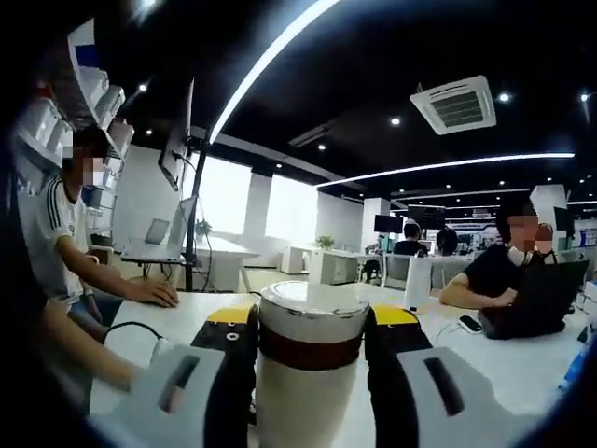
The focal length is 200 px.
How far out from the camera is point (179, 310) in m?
0.413

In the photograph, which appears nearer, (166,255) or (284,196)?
(166,255)

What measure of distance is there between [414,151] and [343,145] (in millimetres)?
1473

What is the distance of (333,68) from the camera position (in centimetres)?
187.6

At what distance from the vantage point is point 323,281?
12.504 feet

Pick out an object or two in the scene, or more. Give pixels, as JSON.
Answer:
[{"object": "brown band", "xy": [312, 355]}, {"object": "laptop", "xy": [536, 299]}, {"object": "phone", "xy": [471, 323]}, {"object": "pole", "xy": [191, 218]}]

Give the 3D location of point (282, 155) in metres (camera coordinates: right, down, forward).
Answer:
(-0.626, -1.409, 4.312)

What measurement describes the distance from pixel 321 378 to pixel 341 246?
6.185 metres

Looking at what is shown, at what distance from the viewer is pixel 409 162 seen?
390.2 centimetres

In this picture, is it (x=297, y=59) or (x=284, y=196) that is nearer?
(x=297, y=59)

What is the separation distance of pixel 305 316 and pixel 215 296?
2.169 ft

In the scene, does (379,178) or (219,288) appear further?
(379,178)

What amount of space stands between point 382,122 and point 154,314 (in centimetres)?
342.3

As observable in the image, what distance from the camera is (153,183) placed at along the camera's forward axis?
3121 millimetres

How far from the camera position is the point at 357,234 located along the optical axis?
21.507ft

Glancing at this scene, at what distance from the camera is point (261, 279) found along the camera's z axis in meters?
3.696

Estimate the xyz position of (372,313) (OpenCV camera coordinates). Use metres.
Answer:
(0.034, 0.051, 0.093)

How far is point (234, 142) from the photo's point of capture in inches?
147.60
